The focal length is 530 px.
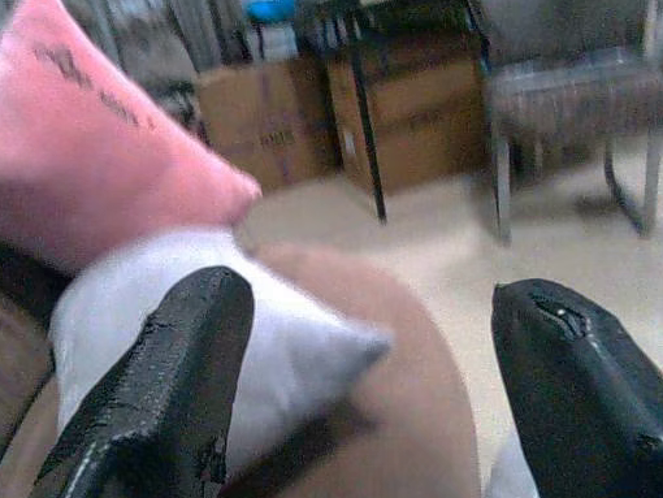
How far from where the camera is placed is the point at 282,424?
0.365m

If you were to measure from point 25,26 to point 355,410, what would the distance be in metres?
0.522

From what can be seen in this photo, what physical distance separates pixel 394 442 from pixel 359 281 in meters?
0.313

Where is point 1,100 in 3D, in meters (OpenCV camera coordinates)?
(-0.341, -0.153, 0.549)

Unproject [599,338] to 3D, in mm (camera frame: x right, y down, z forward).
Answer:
(37, 13, 74)

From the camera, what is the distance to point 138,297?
0.460 meters

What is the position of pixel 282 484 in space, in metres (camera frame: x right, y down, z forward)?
(-0.039, 0.188, 0.420)

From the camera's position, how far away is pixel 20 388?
2.020 ft

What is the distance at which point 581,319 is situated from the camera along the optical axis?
7.9 cm

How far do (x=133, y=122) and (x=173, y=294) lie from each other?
61.8cm

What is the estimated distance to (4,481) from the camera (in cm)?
50.5

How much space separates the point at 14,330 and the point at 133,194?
0.219 metres

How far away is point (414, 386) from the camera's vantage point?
20.40 inches

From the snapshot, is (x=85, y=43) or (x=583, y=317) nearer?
(x=583, y=317)

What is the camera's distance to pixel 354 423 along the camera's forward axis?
0.468m

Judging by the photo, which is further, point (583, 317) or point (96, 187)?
point (96, 187)

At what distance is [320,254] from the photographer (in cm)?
85.3

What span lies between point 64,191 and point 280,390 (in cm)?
38.1

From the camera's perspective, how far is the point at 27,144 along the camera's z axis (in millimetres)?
561

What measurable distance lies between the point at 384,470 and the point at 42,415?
1.276 feet
